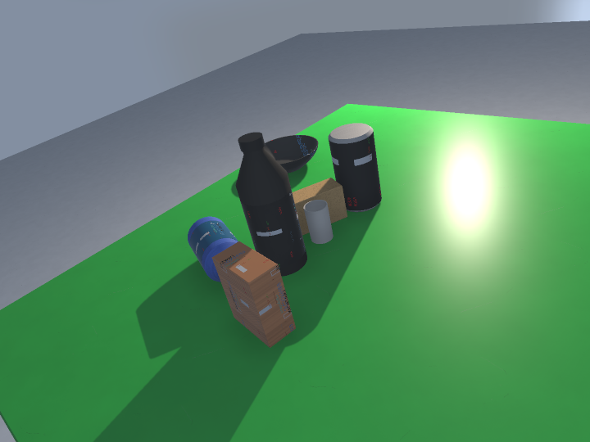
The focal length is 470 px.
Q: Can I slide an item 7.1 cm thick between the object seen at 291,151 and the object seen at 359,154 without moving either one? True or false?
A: True.
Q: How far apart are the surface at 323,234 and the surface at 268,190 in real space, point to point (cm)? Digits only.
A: 13.7
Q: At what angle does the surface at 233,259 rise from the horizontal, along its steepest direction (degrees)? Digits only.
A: 0
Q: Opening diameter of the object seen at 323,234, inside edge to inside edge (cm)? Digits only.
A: 3.1
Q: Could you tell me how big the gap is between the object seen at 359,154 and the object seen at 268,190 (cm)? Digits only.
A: 10.8
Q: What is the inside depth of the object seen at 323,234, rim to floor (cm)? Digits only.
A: 4.9
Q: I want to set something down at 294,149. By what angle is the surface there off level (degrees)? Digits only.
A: 41
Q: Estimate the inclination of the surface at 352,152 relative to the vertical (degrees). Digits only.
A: 0
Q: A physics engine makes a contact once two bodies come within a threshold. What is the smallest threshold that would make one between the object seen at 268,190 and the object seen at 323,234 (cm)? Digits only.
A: 2.1
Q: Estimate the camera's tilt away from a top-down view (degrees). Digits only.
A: 59
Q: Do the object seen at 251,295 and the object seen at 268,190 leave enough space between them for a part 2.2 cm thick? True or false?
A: True.
